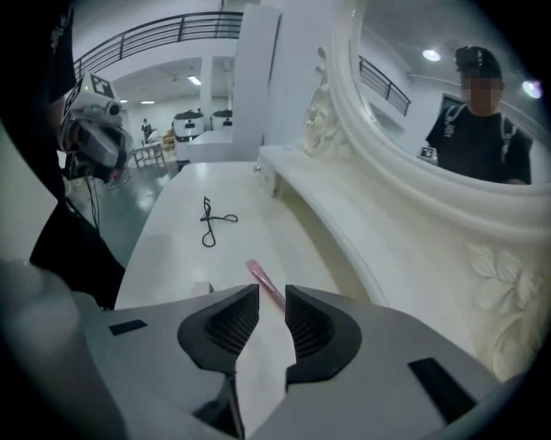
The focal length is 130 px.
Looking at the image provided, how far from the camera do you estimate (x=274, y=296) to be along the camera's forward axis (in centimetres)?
15.3

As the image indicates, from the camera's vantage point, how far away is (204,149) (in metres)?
0.874

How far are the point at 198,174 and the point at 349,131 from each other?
0.448 m

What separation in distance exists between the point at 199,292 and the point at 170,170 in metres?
3.027

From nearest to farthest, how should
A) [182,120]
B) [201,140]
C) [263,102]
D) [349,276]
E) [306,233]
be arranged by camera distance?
[349,276] → [306,233] → [263,102] → [201,140] → [182,120]

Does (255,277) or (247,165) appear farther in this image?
(247,165)

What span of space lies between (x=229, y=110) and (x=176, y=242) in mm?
2552

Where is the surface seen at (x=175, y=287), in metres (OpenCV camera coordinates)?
(-0.133, 0.089, 0.137)

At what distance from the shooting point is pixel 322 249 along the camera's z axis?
223 millimetres

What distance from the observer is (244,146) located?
0.945 m

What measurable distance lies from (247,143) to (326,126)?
2.808 ft

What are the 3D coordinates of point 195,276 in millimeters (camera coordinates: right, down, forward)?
(-110, 77, 156)

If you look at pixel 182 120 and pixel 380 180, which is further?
pixel 182 120

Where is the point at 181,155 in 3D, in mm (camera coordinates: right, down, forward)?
(-1651, -1166, 1864)

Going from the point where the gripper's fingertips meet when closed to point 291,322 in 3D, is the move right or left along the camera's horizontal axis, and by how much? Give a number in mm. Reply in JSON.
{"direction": "right", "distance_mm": 21}

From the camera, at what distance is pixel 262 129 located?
88.4cm

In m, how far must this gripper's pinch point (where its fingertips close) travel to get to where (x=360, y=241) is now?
0.103

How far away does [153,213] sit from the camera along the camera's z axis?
225 mm

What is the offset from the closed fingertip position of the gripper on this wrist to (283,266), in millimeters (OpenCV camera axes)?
(22, 17, 83)

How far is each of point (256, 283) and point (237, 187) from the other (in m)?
0.269

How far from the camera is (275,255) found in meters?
0.203

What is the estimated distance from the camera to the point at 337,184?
234mm

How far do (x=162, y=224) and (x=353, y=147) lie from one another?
39.6 centimetres

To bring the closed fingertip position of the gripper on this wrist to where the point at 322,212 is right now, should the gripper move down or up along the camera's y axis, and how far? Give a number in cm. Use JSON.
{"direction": "up", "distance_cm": 6.4}

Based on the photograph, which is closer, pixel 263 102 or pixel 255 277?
pixel 255 277

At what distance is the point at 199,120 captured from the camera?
161.1cm

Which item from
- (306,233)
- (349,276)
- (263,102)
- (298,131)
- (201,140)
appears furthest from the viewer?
(201,140)
